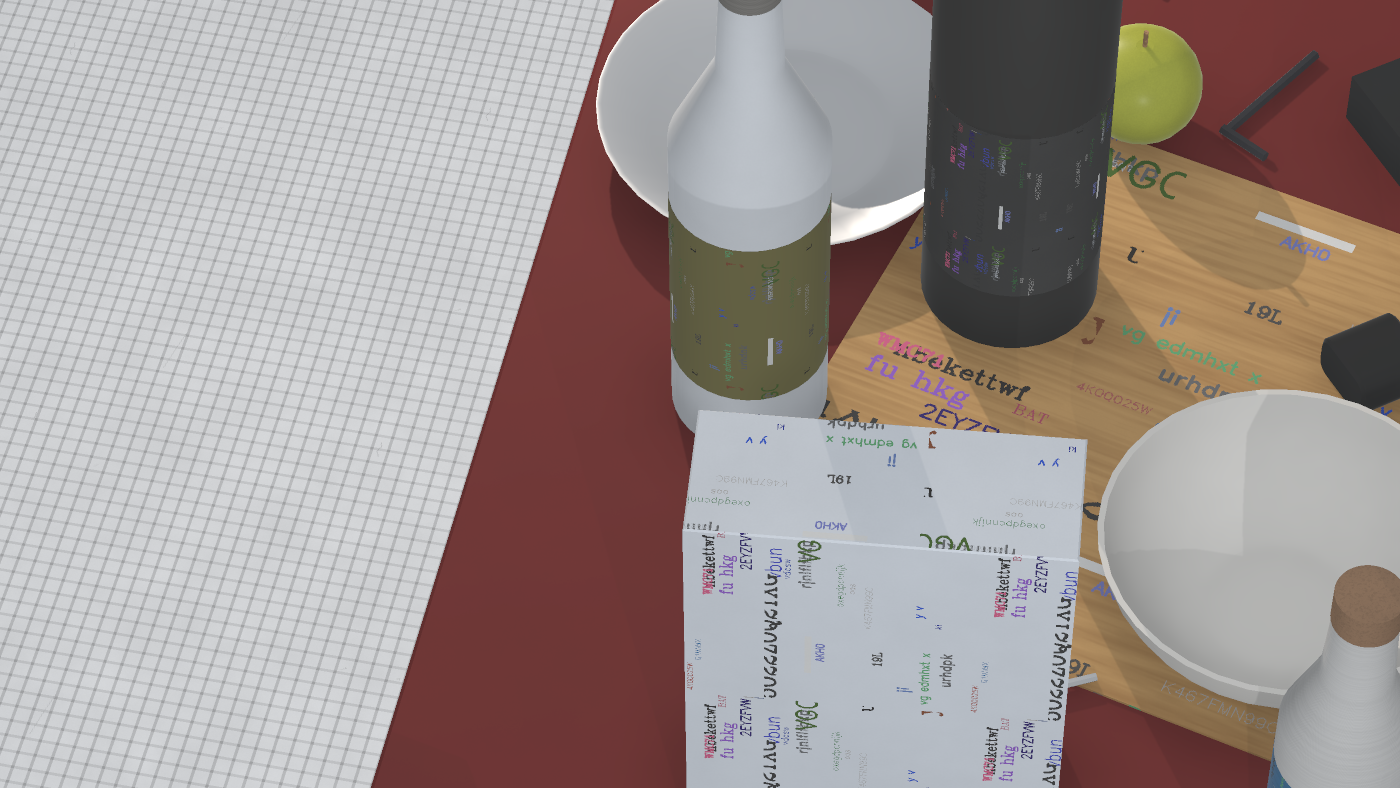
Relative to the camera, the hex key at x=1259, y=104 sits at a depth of 8.1 feet.
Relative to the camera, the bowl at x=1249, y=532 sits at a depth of 7.5 feet.
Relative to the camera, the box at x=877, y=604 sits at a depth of 6.7 feet.
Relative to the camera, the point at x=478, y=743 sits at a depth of 7.3 feet.
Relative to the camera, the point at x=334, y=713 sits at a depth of 10.8 feet.
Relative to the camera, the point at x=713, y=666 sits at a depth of 6.9 feet.
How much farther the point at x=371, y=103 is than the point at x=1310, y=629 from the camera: 4.5 feet.
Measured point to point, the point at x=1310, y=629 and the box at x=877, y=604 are 1.0 feet apart.
